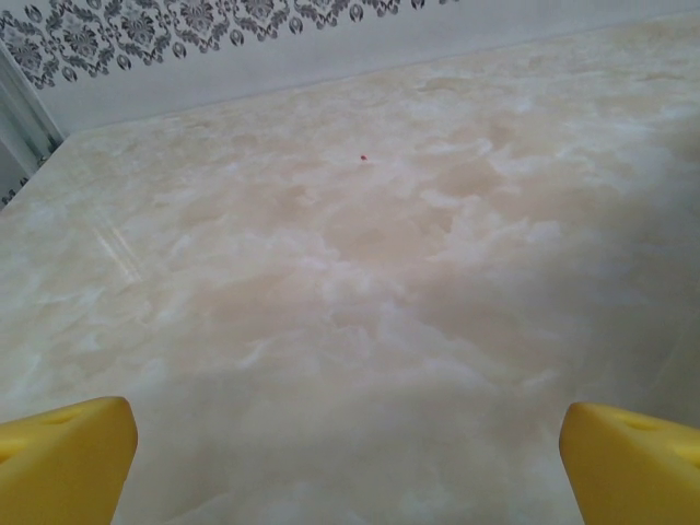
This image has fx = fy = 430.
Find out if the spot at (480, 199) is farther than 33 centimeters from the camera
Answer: no
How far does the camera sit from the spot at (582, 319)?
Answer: About 0.175 meters from the camera.
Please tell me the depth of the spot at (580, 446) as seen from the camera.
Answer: It's 0.087 meters away.
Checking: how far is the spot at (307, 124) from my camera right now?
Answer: About 0.353 meters from the camera.
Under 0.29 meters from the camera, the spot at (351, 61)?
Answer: no
